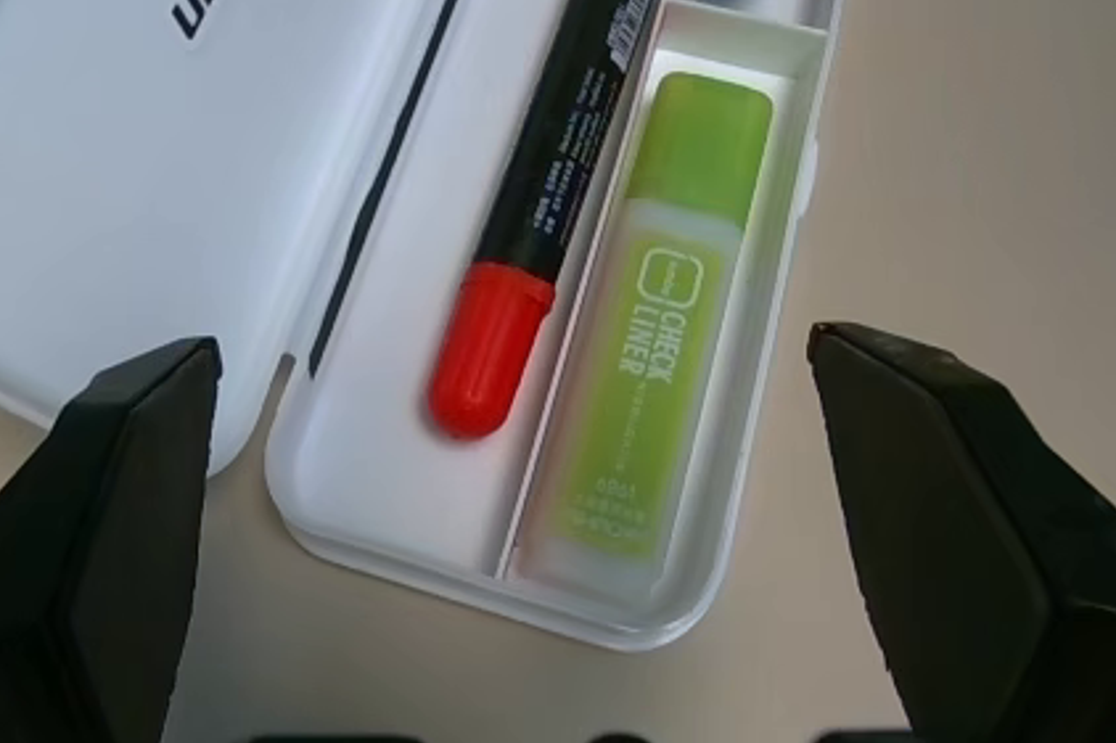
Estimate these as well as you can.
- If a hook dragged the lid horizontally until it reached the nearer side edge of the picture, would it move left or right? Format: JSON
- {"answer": "left"}
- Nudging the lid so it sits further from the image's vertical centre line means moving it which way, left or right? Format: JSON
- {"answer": "left"}
